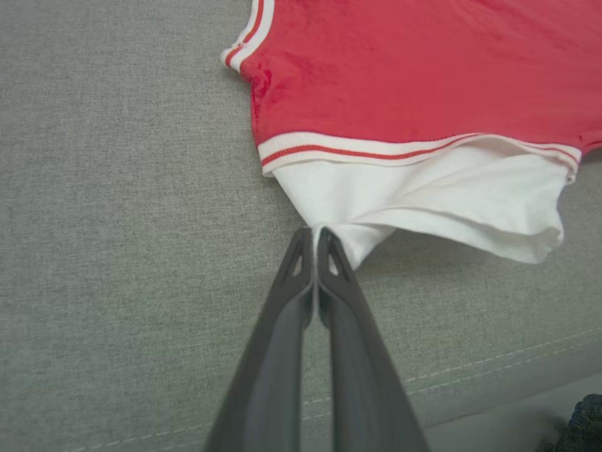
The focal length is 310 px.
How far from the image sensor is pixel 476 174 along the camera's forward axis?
0.494ft

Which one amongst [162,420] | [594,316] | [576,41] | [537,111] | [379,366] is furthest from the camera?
[576,41]

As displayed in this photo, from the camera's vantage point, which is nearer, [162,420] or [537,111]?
[162,420]

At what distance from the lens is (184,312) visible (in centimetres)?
13.5

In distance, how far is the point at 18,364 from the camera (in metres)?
0.119

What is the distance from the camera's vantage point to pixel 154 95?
17.0 centimetres

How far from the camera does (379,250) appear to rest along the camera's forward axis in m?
0.157

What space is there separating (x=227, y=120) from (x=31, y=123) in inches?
3.99

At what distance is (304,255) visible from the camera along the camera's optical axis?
0.296ft

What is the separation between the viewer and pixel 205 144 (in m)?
0.163

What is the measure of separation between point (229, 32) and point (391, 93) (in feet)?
0.377

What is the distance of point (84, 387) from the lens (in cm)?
12.0

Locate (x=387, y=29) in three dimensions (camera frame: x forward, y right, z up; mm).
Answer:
(216, 63, 143)

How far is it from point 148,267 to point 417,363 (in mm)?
132

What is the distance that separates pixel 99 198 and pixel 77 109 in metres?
0.058

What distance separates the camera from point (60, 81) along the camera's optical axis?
166 mm

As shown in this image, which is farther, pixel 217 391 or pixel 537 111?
pixel 537 111

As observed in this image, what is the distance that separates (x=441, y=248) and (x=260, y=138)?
113mm

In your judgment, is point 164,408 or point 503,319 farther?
point 503,319

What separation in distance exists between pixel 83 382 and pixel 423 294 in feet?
0.508

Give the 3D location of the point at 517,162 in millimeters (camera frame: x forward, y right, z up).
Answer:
(155, 112, 33)

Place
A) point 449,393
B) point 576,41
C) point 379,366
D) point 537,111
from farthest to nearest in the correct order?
1. point 576,41
2. point 537,111
3. point 449,393
4. point 379,366

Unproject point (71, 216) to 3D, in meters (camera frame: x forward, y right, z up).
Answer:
(0.140, -0.106, 0.005)
